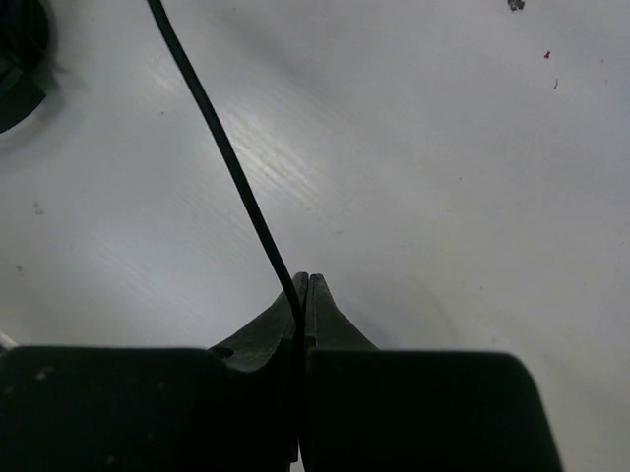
How far back from the lens is the point at (83, 98)? Answer: 9.6 in
What's farther from the viewpoint: the point at (368, 356) or the point at (223, 157)? Answer: the point at (223, 157)
What's the distance from my viewpoint to the point at (550, 53)? Answer: 9.9 in
Give the depth of the point at (248, 39) relative to the camera. Answer: 9.7 in
What's the distance from my viewpoint to the point at (110, 107)? Answer: 9.7 in
Does the gap between the lens and the point at (414, 108) exceed 14 in? Answer: no
